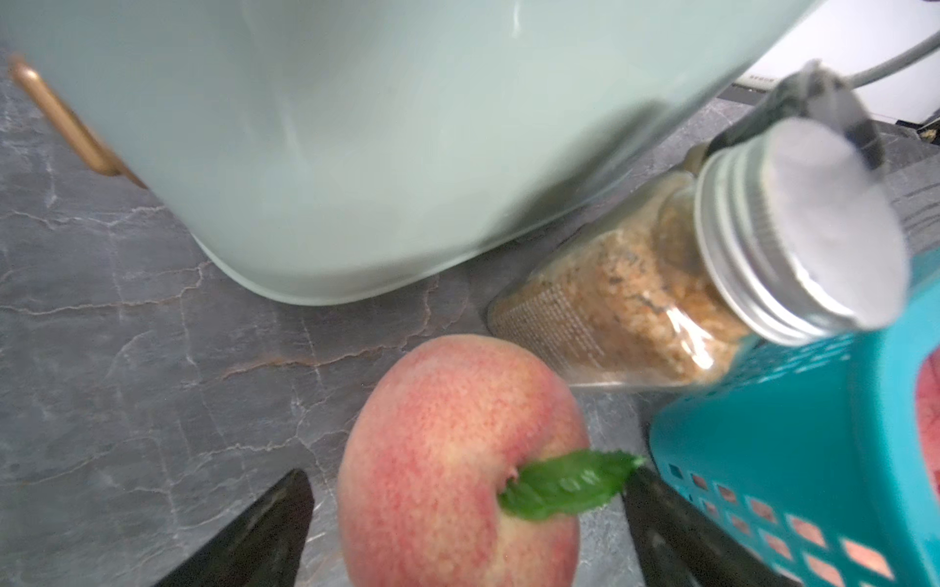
the silver-lidded spice jar horizontal side vs hand = Right.
camera range to the silver-lidded spice jar = 2.3 inches.
Cam view up-or-down from the gripper's centerline for the silver-lidded spice jar = Up.
L/R of the teal basket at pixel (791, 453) w.r.t. gripper = Right.
the teal basket distance along gripper axis = 0.2 inches.
